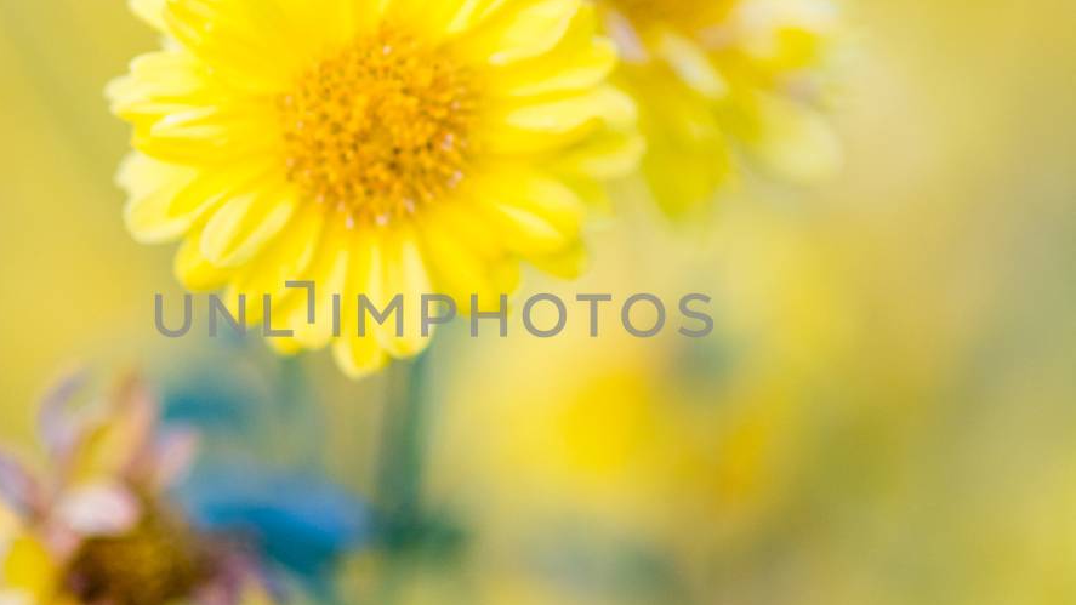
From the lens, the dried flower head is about 232 mm away.
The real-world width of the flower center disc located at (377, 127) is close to 15 mm.
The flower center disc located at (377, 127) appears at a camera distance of 215 mm.
